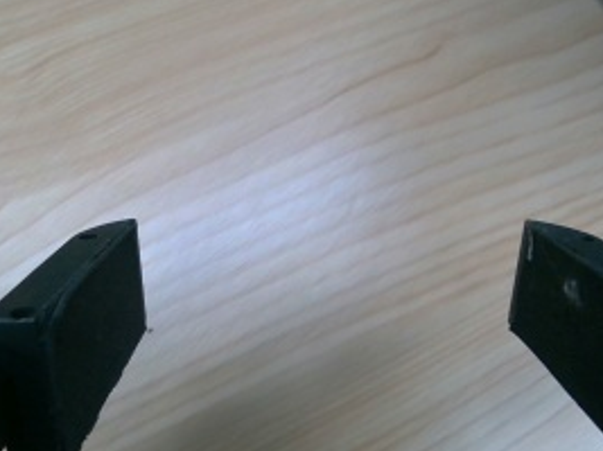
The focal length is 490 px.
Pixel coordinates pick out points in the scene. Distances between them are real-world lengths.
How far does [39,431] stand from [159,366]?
6.1cm

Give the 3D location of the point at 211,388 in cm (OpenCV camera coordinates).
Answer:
(-2.4, 4.3, 12.7)

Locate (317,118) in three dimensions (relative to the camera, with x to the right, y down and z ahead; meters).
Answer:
(0.005, -0.036, 0.164)

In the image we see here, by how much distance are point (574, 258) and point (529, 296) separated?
1.5 cm

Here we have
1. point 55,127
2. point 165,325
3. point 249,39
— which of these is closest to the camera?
point 165,325

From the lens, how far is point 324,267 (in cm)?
14.3

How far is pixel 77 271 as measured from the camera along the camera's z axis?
0.076m

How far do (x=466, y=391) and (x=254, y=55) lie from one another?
0.127 metres

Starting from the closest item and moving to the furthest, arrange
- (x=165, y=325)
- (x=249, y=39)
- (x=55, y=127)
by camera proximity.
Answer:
(x=165, y=325) → (x=55, y=127) → (x=249, y=39)

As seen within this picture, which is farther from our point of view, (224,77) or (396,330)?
(224,77)

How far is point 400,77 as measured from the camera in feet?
0.568

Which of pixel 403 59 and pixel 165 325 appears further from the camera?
pixel 403 59

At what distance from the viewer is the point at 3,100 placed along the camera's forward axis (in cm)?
15.7

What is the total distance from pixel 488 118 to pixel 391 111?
3.3 cm

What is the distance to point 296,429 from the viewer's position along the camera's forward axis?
0.409 feet

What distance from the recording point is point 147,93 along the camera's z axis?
0.534 ft

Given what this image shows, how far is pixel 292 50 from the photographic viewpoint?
0.574 ft

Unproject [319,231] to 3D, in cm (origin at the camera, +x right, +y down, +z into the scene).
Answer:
(0.5, 0.2, 14.7)

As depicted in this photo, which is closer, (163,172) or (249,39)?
(163,172)

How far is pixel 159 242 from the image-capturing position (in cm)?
14.2

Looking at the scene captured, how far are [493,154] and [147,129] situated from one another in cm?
11.3

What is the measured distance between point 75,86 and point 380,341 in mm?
128

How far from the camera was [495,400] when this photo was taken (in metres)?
0.132
